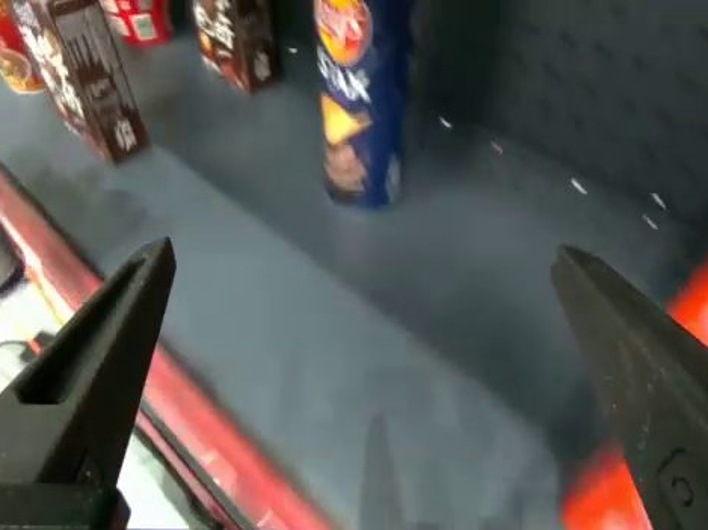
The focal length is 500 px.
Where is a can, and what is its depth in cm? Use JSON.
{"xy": [361, 24], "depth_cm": 30.0}
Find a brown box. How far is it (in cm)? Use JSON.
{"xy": [234, 29], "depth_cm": 49.6}
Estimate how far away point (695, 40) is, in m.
0.28
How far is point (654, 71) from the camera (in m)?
0.31
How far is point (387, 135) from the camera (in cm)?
36.8
